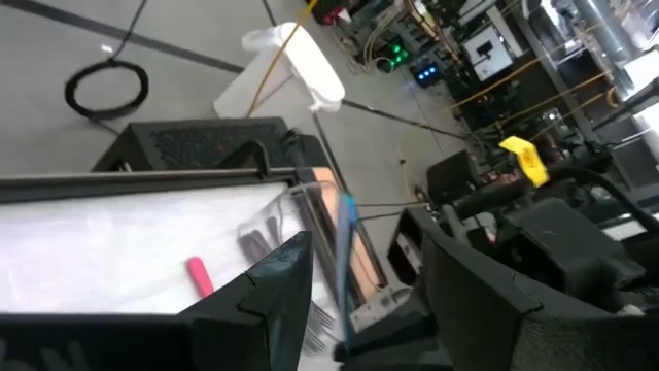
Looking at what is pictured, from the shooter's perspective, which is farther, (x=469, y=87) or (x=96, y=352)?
(x=469, y=87)

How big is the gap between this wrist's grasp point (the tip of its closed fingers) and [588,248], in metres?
0.116

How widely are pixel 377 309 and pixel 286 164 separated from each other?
65.1cm

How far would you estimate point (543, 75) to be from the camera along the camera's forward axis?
475.6cm

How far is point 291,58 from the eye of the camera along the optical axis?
1.522m

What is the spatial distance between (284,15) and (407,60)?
2.492 metres

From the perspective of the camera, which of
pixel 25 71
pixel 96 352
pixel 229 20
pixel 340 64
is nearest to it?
pixel 96 352

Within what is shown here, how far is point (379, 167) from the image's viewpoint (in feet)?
10.903

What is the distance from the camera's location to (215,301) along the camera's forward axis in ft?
0.204

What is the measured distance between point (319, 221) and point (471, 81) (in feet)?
17.868

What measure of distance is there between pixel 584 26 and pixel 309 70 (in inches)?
185.02

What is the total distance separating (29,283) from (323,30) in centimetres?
392.6

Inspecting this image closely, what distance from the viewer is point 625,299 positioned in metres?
0.149

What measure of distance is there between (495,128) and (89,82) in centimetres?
541.4

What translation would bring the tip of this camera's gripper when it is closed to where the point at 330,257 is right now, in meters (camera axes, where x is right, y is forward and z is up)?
(-0.014, 0.544, -0.114)

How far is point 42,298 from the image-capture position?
304mm

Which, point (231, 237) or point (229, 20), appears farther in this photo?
point (229, 20)

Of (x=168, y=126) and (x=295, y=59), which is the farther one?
(x=295, y=59)

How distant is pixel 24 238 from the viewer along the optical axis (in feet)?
1.029

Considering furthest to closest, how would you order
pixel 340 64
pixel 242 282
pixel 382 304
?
pixel 340 64 > pixel 382 304 > pixel 242 282

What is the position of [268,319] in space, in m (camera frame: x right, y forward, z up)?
(-0.012, 0.060, -0.024)

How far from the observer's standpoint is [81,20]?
1461 millimetres

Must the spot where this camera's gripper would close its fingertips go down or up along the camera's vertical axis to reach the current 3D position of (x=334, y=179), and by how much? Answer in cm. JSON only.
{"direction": "up", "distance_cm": 4.1}

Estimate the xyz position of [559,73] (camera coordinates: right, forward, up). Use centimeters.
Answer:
(320.0, 464.6, 161.9)

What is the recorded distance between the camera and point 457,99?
5541 mm

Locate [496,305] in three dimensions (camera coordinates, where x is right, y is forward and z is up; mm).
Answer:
(31, 62, -22)

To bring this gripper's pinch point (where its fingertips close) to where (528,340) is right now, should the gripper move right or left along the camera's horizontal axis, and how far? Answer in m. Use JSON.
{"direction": "right", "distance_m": 0.022}
